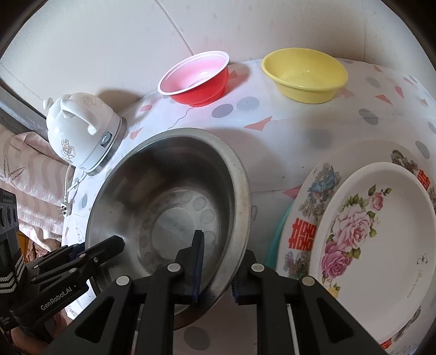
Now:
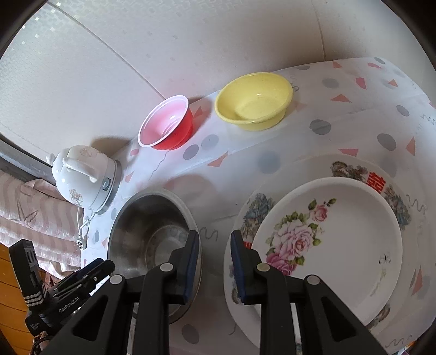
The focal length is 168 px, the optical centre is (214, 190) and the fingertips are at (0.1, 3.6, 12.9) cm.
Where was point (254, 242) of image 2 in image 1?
[321, 223]
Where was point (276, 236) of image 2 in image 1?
[337, 220]
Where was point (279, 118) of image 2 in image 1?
[329, 97]
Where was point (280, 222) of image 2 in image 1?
[344, 204]
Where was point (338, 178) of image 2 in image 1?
[399, 167]
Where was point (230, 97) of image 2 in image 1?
[277, 63]
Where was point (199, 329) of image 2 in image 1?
[211, 333]
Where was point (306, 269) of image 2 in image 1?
[359, 264]
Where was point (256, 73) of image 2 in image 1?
[306, 49]
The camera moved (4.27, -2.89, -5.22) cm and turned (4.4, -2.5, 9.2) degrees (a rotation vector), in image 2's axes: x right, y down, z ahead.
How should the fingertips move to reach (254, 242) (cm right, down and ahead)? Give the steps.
Same point in image 1: (321, 223)
Lens distortion: too large to triangulate
Estimated depth ≈ 14.0 cm
Right of the camera ≈ 3.5 cm
Down from the camera ≈ 4.6 cm
Offset = (right, down, depth) - fingertips = (3.5, 4.6, 14.0) - (0.1, 3.6, 12.9) = (3.4, 1.0, 1.1) cm
Between the fingers? maybe
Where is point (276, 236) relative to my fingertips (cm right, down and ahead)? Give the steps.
Same point in image 1: (337, 220)
Lens distortion: too large to triangulate
Estimated depth ≈ 14.8 cm
Right of the camera ≈ 5.9 cm
Down from the camera ≈ 4.4 cm
Offset = (right, down, depth) - fingertips = (5.9, 4.4, 14.8) - (0.1, 3.6, 12.9) = (5.8, 0.8, 1.9) cm
Between the fingers? no
